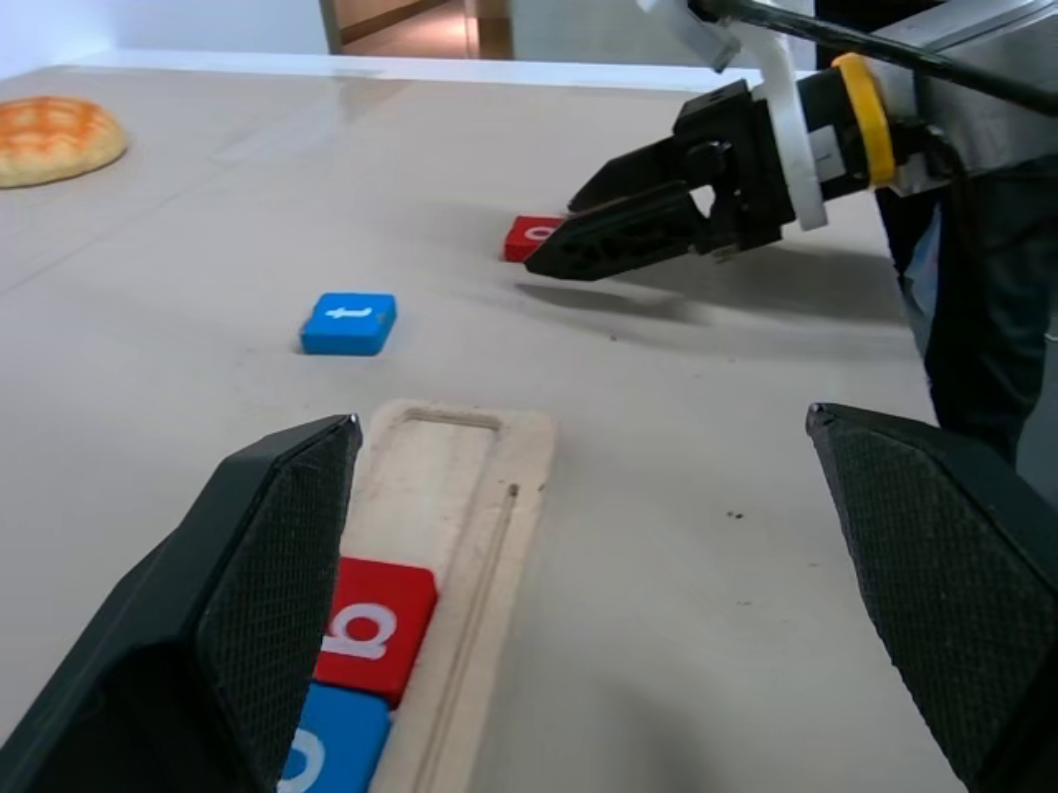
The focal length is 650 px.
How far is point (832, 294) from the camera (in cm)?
26.8
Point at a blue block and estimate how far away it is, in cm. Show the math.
Position in the image: (351, 322)
Endpoints: (306, 323), (392, 323)
Span in the image = 392 - 306 = 86 px
Actual span ≈ 3.2 cm
Depth = focal length * actual span / span in the image = 650 * 3.2 / 86 = 24.2 cm
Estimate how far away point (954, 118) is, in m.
0.222
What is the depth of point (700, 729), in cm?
13.5
